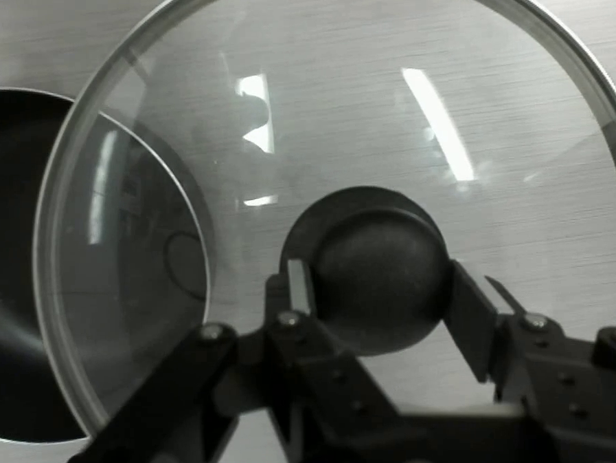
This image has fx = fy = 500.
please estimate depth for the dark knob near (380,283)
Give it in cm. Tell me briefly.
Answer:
From where the picture was taken, the dark knob near (380,283) is about 15.7 cm away.
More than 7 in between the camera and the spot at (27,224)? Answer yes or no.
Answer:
Yes.
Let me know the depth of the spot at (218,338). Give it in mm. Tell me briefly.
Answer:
The range from the camera to the spot at (218,338) is 114 mm.
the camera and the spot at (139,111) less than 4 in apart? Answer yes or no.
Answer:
No.
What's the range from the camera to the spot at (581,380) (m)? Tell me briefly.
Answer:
In this image, the depth of the spot at (581,380) is roughly 0.100 m.
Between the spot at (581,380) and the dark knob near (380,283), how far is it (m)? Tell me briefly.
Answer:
The straight-line distance between the dark knob near (380,283) and the spot at (581,380) is 0.066 m.
